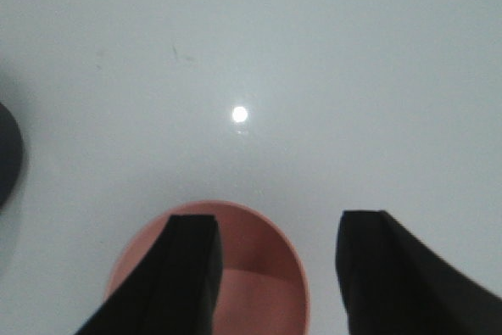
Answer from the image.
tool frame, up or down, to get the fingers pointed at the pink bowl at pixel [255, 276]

down

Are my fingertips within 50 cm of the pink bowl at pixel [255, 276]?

yes

